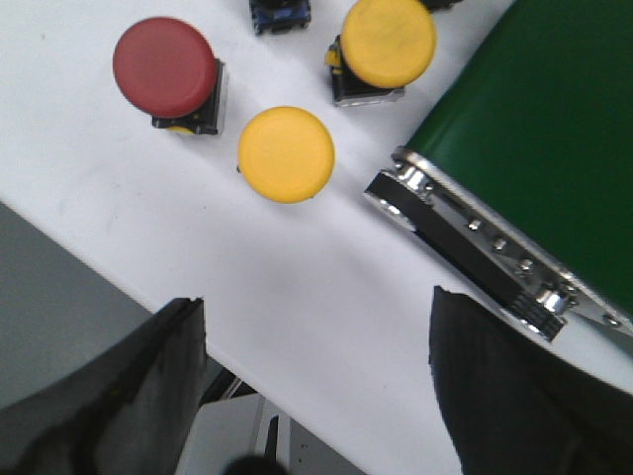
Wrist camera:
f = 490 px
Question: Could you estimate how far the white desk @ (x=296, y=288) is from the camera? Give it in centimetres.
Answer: 26.6

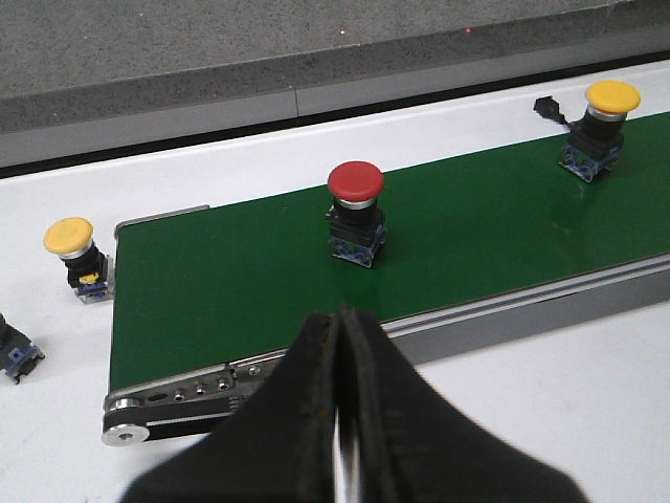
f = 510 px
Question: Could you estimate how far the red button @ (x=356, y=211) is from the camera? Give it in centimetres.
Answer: 35.0

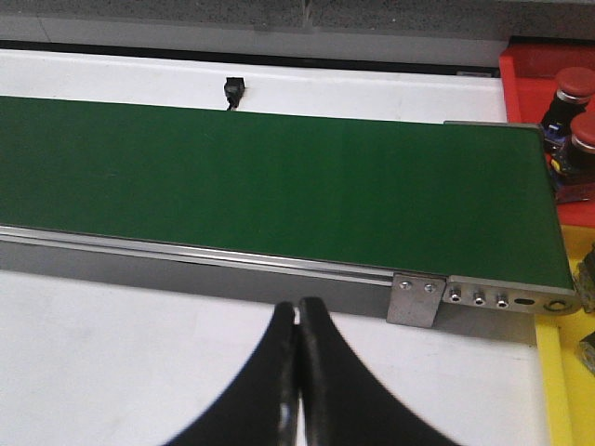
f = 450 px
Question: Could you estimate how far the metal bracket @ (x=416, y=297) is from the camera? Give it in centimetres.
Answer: 31.2

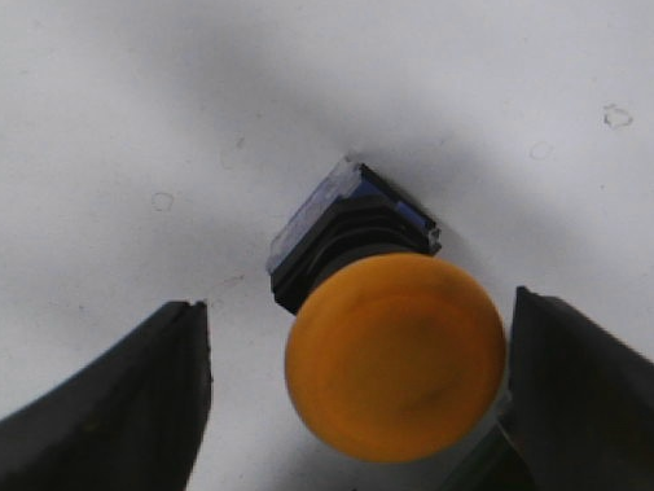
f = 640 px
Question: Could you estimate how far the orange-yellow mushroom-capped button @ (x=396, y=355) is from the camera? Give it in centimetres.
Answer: 10.9

